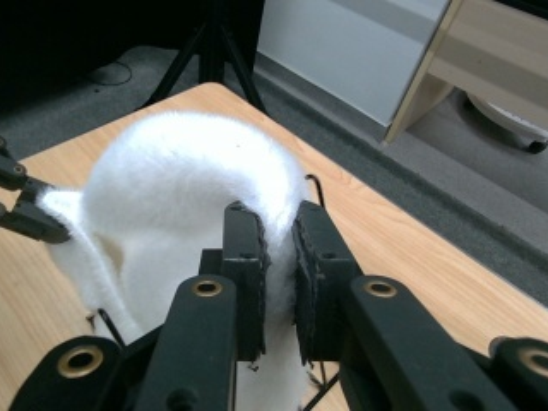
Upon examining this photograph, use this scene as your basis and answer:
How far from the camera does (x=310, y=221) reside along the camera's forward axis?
0.316ft

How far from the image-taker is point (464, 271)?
44.3 centimetres

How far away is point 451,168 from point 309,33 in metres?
0.773

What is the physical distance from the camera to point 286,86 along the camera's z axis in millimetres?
1709

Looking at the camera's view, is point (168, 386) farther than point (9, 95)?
No

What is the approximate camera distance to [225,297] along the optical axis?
0.066 meters

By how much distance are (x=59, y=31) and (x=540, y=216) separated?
1.841 m

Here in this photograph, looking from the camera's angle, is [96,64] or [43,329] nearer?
[43,329]

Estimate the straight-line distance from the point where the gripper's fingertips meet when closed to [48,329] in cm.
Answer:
31.5

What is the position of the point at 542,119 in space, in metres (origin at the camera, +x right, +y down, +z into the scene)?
(0.790, -0.257, 1.171)

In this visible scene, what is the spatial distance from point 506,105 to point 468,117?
0.550 meters

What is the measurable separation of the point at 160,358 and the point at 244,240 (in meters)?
0.038

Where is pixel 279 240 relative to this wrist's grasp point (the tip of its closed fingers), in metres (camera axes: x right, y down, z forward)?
(0.003, 0.003, -0.015)

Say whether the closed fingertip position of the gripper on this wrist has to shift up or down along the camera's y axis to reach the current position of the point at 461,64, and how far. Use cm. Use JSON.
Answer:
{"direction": "up", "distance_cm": 45.5}

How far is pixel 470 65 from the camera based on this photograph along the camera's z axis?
1.218 metres

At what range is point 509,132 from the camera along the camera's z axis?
1.702 metres

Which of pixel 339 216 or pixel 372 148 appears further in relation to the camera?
pixel 372 148

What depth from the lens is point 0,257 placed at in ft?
1.183

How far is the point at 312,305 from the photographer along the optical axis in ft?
0.263

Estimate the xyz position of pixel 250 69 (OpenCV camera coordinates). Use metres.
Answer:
(-0.107, -0.615, 1.676)

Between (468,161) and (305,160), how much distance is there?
1.238 m

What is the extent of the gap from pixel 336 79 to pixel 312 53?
5.82 inches

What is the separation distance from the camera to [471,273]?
0.444 meters

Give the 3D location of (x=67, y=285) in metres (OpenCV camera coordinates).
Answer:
(-0.206, 0.080, 0.354)

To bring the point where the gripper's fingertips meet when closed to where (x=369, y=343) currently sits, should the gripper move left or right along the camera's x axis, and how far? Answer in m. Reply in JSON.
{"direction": "right", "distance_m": 0.017}

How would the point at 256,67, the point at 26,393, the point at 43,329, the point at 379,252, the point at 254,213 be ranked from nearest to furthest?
1. the point at 26,393
2. the point at 254,213
3. the point at 43,329
4. the point at 379,252
5. the point at 256,67

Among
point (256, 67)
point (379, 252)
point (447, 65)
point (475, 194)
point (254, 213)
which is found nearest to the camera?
point (254, 213)
